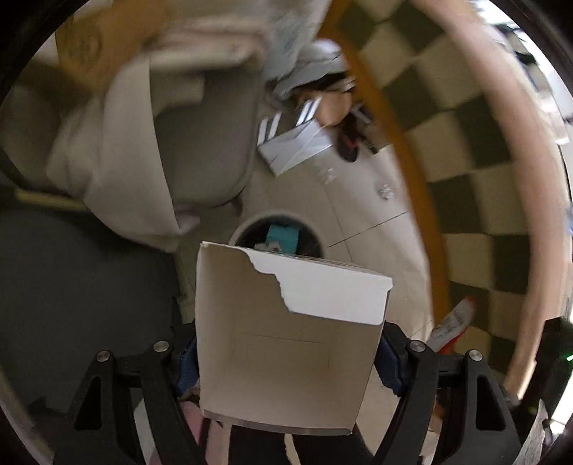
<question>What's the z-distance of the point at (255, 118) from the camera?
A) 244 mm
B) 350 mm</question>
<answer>B</answer>
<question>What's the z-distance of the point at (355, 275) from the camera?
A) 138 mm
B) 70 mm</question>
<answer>B</answer>
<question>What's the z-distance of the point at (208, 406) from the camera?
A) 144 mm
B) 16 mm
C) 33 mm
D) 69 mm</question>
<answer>D</answer>
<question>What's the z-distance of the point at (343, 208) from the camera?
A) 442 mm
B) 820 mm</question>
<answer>B</answer>
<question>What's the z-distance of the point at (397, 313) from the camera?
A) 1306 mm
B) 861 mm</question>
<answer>B</answer>
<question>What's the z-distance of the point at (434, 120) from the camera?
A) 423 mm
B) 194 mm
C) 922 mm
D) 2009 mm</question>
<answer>B</answer>
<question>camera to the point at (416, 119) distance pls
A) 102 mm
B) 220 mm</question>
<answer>B</answer>
